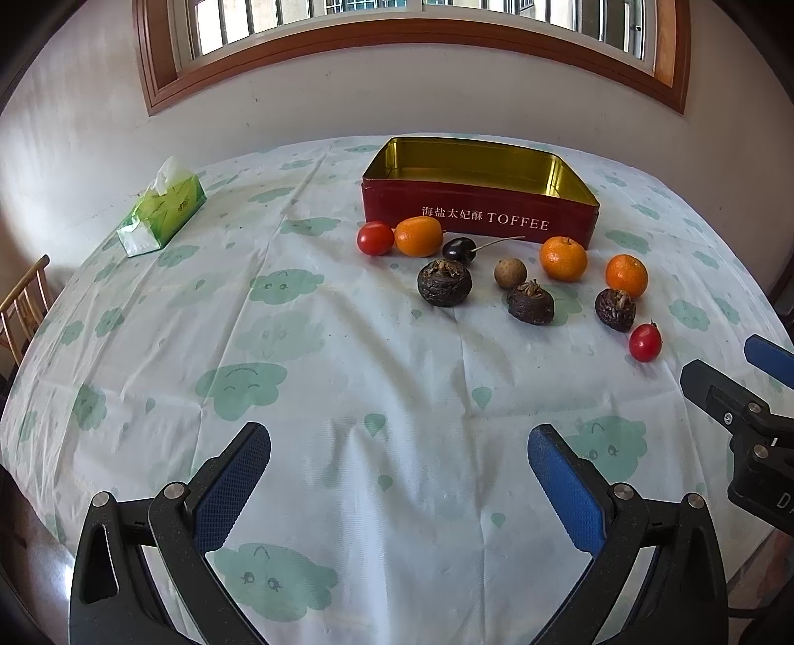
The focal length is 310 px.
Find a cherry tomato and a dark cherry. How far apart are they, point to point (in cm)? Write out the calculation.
Cherry tomato: at (374, 238), depth ≈ 24.2 cm
Dark cherry: at (459, 249), depth ≈ 23.0 cm
Gap across the image ≈ 6.8 cm
Depth gap = 24.2 - 23.0 = 1.2 cm
Total distance = √(gap across the image² + depth gap²) = √(6.8² + 1.2²) = 6.9 cm
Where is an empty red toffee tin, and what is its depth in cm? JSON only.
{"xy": [479, 218], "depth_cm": 26.3}
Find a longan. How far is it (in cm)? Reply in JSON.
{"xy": [509, 274], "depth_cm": 21.2}
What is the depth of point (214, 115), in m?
0.542
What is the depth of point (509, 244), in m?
0.265
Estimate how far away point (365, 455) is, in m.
0.150
